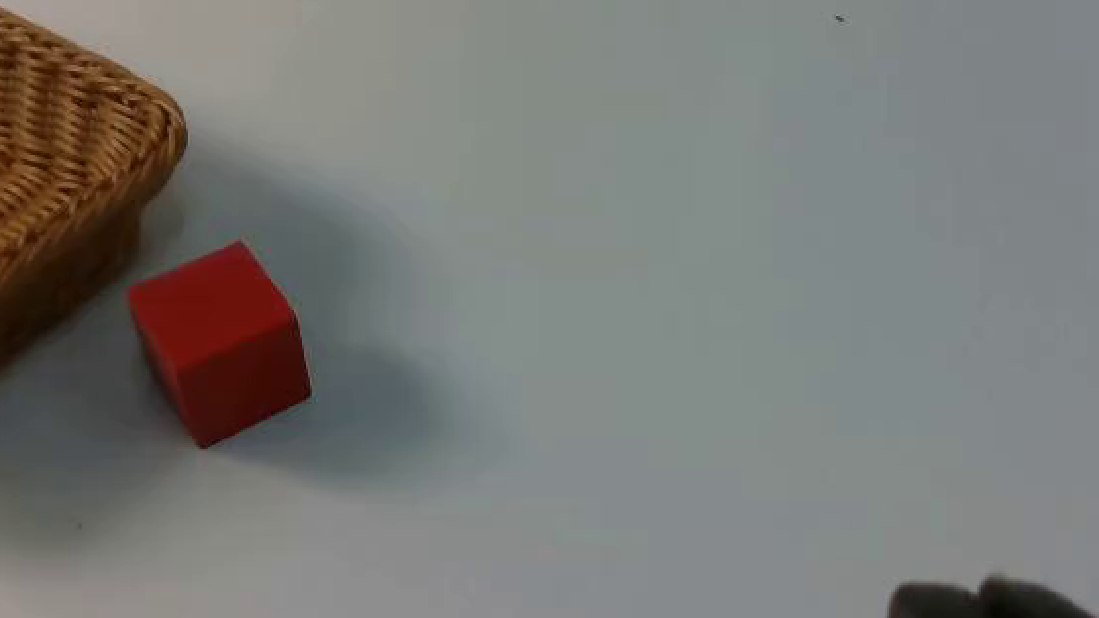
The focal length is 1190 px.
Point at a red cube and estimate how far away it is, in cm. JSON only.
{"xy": [220, 340], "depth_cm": 43.9}
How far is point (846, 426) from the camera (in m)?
0.480
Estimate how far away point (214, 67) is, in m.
0.631
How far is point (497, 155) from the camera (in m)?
0.588
